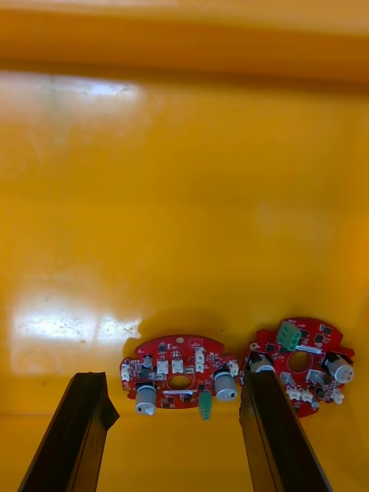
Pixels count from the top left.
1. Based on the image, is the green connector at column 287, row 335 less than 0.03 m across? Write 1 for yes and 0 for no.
1
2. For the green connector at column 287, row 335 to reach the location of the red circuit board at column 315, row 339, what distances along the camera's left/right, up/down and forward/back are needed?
Right by 0.026 m, down by 0.007 m and forward by 0.013 m
